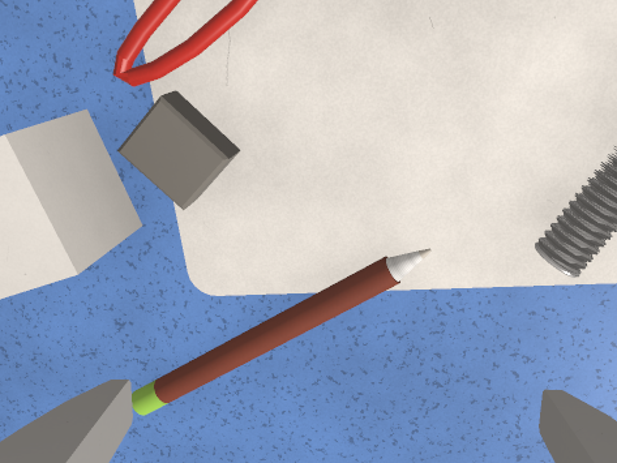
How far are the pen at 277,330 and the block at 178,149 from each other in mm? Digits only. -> 67
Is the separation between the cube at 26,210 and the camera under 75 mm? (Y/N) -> N
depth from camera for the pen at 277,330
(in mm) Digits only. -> 212
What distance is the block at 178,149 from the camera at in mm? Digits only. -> 192
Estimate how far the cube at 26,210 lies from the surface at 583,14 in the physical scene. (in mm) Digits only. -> 161
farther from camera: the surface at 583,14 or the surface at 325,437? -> surface at 325,437
